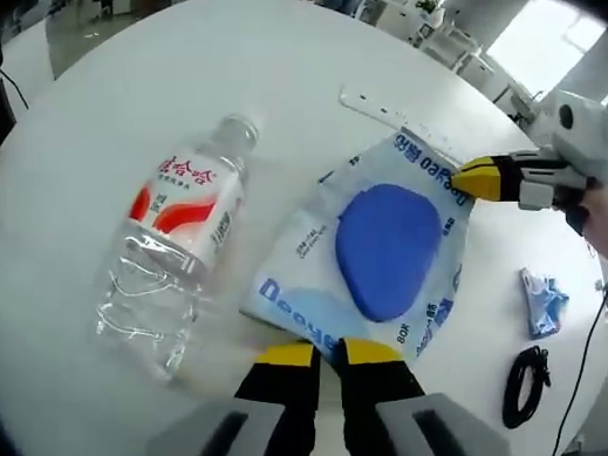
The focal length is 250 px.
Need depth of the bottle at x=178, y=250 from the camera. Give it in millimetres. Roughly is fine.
About 98mm.
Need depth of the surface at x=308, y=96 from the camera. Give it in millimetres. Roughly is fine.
About 262mm.
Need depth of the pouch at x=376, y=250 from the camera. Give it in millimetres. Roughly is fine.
About 154mm.
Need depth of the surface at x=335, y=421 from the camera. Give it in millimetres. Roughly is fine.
About 123mm.
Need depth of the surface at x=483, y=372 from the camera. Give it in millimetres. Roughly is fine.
About 163mm.
